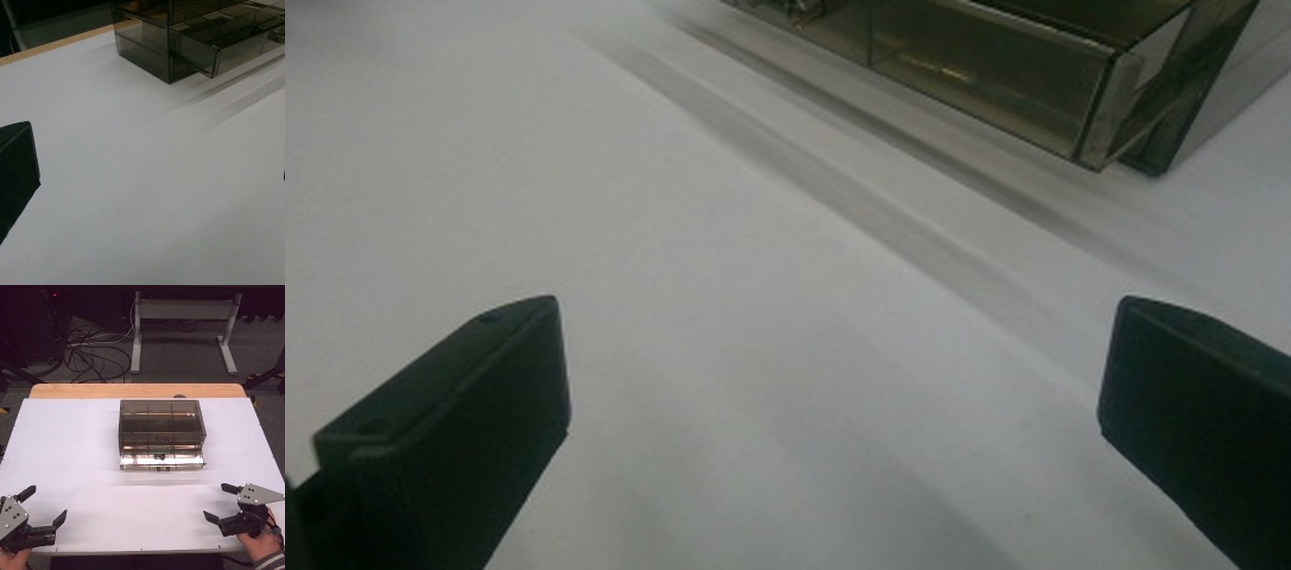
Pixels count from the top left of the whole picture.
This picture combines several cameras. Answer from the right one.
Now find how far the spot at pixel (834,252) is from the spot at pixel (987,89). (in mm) Best guess: 63 millimeters.
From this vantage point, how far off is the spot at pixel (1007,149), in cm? About 21.8 centimeters.
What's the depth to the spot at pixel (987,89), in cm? It's about 15.7 centimeters away.
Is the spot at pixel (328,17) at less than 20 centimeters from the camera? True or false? false
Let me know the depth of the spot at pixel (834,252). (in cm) Somewhere near 17.9 centimeters.
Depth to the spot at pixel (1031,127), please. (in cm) Maybe 15.2 centimeters.
